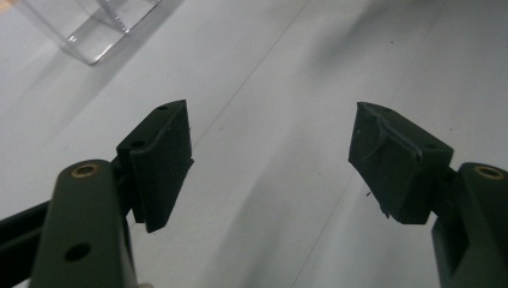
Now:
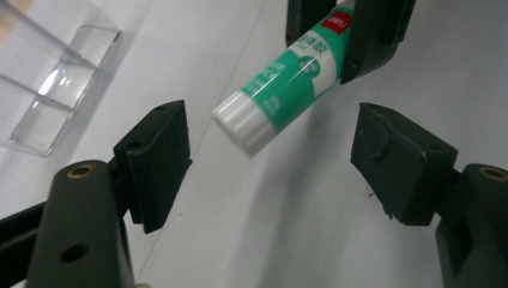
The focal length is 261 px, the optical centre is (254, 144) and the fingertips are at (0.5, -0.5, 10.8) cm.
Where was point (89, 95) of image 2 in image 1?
[146, 23]
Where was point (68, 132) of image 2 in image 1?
[120, 50]
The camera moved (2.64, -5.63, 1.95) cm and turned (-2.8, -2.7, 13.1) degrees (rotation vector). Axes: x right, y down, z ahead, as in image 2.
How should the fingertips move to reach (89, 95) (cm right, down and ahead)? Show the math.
In image 1: (146, 23)
Lens distortion: small
With the camera's turn undone = (146, 23) rotated by (2.8, 2.7, -13.1) degrees = (132, 37)
Shift in y = 37 - 95 = -58 px
Pixels from centre = 37 - 144 = -107 px
Depth = (focal length × move down - pixels from centre × move ahead) / shift = (261 × (-5.63) - (-107) × 1.95) / (-58) = (-1469.43 - (-208.65)) / (-58) = -1260.78 / (-58) = 21.7 cm
Right of the camera ≈ -13.9 cm
Down from the camera ≈ -4.1 cm
From the fingertips = (right, down, depth) - fingertips = (-13.9, -4.1, 21.7) - (0.5, -0.5, 10.8) = (-14.4, -3.6, 10.9) cm
Between the fingers? no
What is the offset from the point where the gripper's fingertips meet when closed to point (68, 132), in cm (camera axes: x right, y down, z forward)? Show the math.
In image 1: (120, 50)
Lens distortion: small
With the camera's turn undone = (120, 50) rotated by (2.8, 2.7, -13.1) degrees = (114, 69)
Shift in y = 69 - 132 = -63 px
Pixels from centre = 69 - 144 = -75 px
Depth = (focal length × move down - pixels from centre × move ahead) / shift = (261 × (-5.63) - (-75) × 1.95) / (-63) = (-1469.43 - (-146.25)) / (-63) = -1323.18 / (-63) = 21.0 cm
Right of the camera = (x - centre x) × depth / focal length = (68 - 254) × 21.0 / 261 = -15.0 cm
Down from the camera = (y - centre y) × depth / focal length = (132 - 144) × 21.0 / 261 = -1.0 cm
From the fingertips = (right, down, depth) - fingertips = (-15.0, -1.0, 21.0) - (0.5, -0.5, 10.8) = (-15.5, -0.5, 10.2) cm
Between the fingers? no
